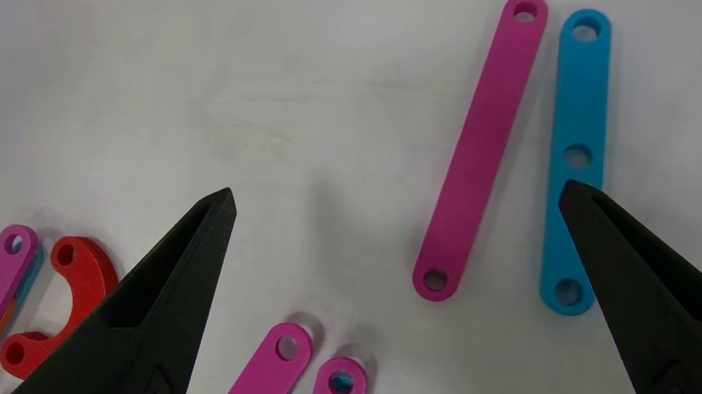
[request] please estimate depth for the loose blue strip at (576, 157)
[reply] Approximately 157 millimetres.
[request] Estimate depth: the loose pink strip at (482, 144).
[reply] It's about 162 millimetres away.
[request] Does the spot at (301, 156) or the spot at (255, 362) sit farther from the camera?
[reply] The spot at (301, 156) lies farther out.
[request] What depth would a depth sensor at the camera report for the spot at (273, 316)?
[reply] That's 176 millimetres.
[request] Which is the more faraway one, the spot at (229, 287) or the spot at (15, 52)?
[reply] The farther one is the spot at (15, 52).
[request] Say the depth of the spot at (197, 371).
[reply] Depth: 179 millimetres.
